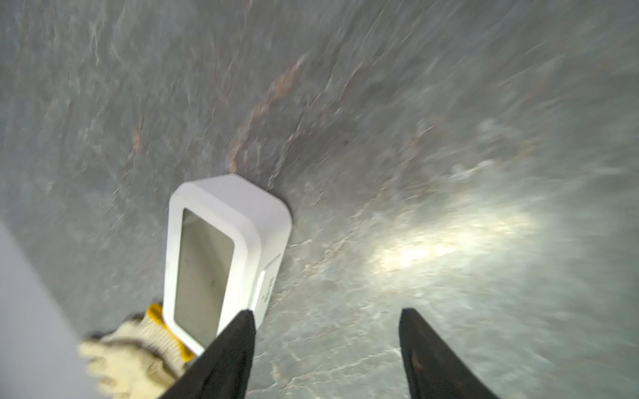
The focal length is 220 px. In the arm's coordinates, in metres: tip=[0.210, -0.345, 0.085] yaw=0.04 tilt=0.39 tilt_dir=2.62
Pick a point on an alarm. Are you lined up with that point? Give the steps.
Alarm: pixel (225, 256)
Where the gripper would land: (355, 243)
Gap right in the picture ≈ -0.077 m
Gap up in the picture ≈ 0.001 m
Picture right, in the arm's axes = (cos(yaw), sin(yaw)) = (cos(0.04), sin(0.04)) = (0.999, 0.040)
Picture up, in the arm's axes = (-sin(yaw), cos(yaw)) = (-0.040, 0.999)
Move = gap right * picture right + gap up * picture up = -0.077 * (0.999, 0.040) + 0.001 * (-0.040, 0.999) = (-0.077, -0.002) m
Target = tip + move = (0.210, -0.345) + (-0.077, -0.002) = (0.133, -0.347) m
Distance to move = sqrt((-0.077)^2 + (-0.002)^2) = 0.077 m
Lined up (within 0.02 m)? 0.077 >= 0.02, so no
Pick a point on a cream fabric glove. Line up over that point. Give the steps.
Cream fabric glove: pixel (131, 359)
Where the gripper would land: (355, 243)
Gap right in the picture ≈ -0.300 m
Gap up in the picture ≈ -0.207 m
Picture right, in the arm's axes = (cos(yaw), sin(yaw)) = (cos(0.04), sin(0.04)) = (0.999, 0.040)
Picture up, in the arm's axes = (-sin(yaw), cos(yaw)) = (-0.040, 0.999)
Move = gap right * picture right + gap up * picture up = -0.300 * (0.999, 0.040) + (-0.207) * (-0.040, 0.999) = (-0.291, -0.219) m
Target = tip + move = (0.210, -0.345) + (-0.291, -0.219) = (-0.081, -0.564) m
Distance to move = sqrt((-0.291)^2 + (-0.219)^2) = 0.364 m
Lined up before moving (within 0.02 m)? 0.364 >= 0.02, so no
